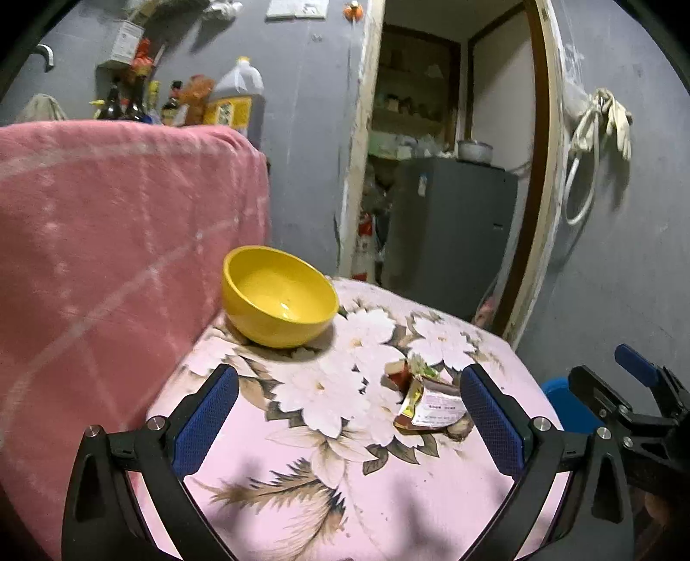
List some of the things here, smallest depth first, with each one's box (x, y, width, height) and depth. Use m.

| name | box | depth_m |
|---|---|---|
| crumpled snack wrapper | [386, 357, 81, 74] | 0.223 |
| yellow bowl | [222, 246, 117, 102] | 0.346 |
| brown plastic bag | [179, 75, 36, 50] | 0.404 |
| plastic jug | [204, 57, 61, 91] | 0.414 |
| dark glass bottle | [161, 81, 21, 45] | 0.453 |
| gray refrigerator | [381, 158, 137, 163] | 1.074 |
| metal pot | [458, 140, 35, 24] | 1.081 |

